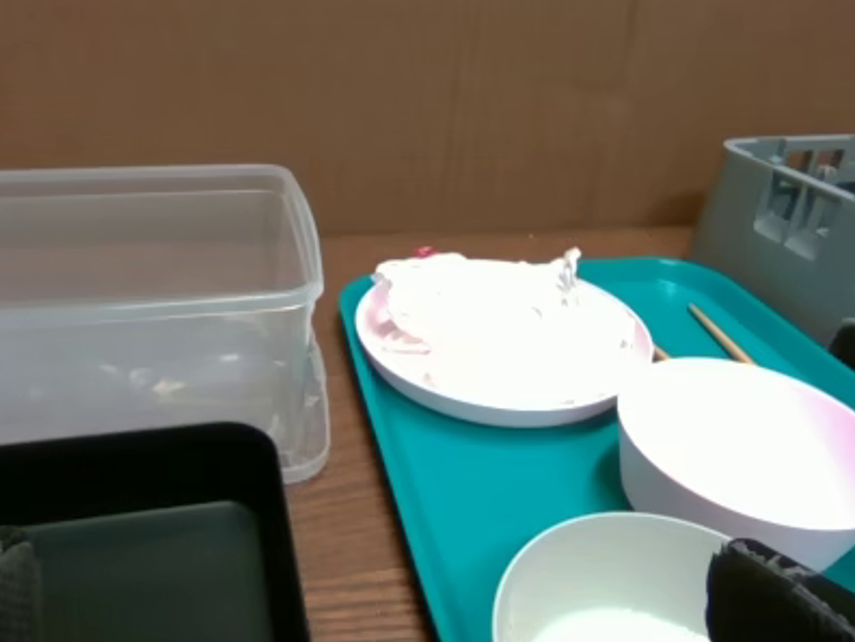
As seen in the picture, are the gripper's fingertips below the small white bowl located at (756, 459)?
yes
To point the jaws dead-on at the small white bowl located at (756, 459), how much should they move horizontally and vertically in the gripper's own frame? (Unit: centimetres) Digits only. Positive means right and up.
[19.3, -14.8]
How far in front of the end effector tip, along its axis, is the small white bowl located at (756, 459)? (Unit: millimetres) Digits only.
216
